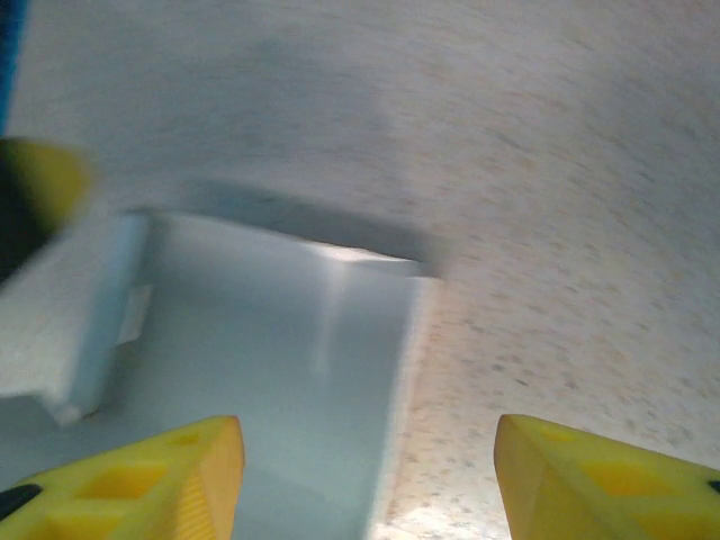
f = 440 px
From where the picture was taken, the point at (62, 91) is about 48 centimeters away.
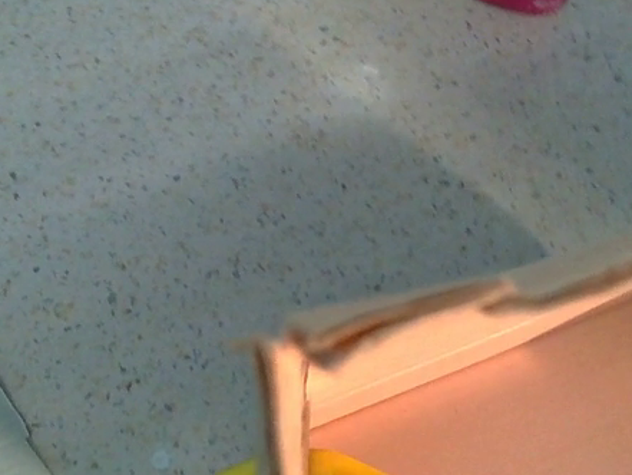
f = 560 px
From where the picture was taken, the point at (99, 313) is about 23 centimeters away.
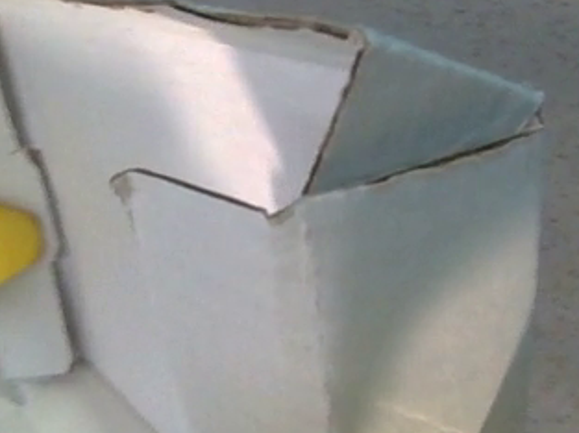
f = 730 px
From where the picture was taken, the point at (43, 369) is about 26 centimeters away.
